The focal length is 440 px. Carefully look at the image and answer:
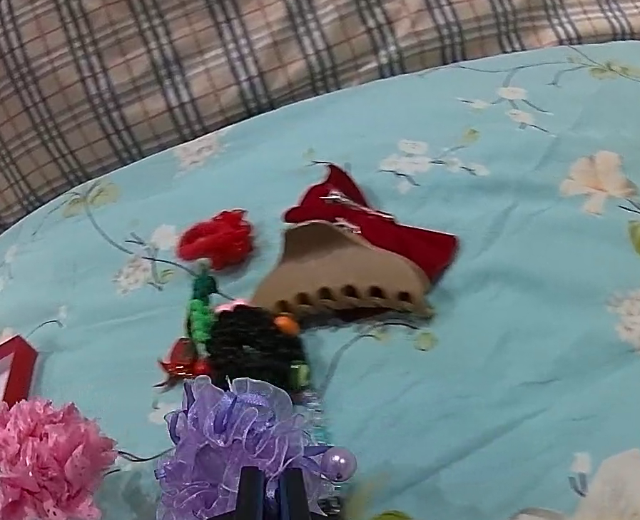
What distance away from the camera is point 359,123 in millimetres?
392

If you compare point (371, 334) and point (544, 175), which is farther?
point (544, 175)

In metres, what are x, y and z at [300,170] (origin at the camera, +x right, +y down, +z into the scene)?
(-0.016, -0.077, 0.374)

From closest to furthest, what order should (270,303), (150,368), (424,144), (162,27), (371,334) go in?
(371,334), (270,303), (150,368), (424,144), (162,27)

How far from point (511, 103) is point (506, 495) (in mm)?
316

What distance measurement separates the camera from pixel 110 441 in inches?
6.93

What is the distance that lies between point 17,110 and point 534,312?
54.3 cm

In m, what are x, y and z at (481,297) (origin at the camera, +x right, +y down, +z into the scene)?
(0.086, 0.017, 0.223)

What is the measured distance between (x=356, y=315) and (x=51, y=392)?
0.263m

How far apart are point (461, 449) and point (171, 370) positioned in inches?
8.10

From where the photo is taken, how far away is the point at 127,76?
432 mm

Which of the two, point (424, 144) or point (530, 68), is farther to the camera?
point (530, 68)

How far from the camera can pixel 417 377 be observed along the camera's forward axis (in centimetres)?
20.5

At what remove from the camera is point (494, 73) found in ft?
1.288

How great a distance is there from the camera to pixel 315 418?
0.213 meters

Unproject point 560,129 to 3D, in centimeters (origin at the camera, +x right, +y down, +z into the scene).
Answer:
(18.7, -11.2, 30.0)

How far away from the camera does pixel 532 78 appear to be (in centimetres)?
36.7

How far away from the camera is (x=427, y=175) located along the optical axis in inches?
12.05

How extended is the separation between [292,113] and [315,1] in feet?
0.459

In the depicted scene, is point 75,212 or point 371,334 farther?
point 75,212

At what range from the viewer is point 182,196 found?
0.414m

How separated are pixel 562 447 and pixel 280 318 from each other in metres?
0.162

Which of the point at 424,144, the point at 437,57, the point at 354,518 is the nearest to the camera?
the point at 354,518
